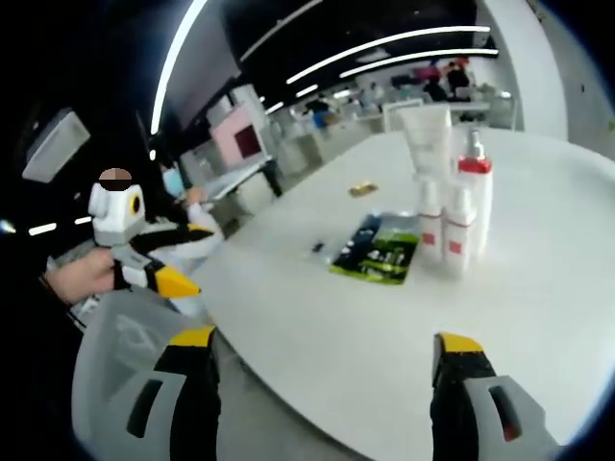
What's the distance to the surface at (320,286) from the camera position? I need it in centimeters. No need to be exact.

28

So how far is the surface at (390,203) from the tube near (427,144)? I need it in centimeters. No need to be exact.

21

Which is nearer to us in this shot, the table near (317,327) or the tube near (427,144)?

tube

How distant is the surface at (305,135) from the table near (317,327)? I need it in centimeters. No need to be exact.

341

